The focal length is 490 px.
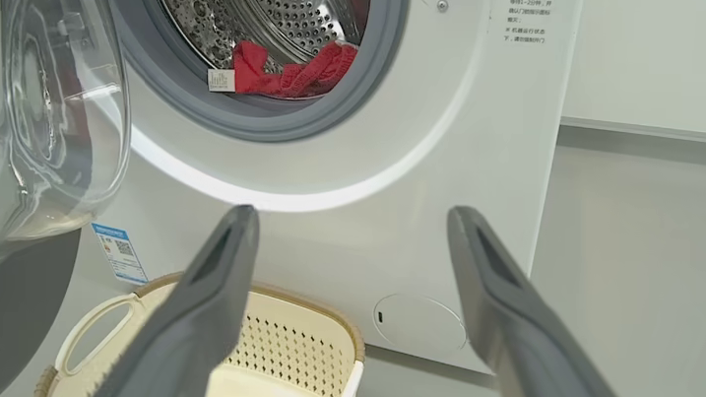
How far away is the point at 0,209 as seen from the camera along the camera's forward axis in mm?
237

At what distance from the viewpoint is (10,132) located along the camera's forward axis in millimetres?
237

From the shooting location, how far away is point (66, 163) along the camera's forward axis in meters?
0.261

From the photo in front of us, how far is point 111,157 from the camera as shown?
11.43 inches

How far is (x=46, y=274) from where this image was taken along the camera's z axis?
13.53 inches

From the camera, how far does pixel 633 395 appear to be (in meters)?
0.534
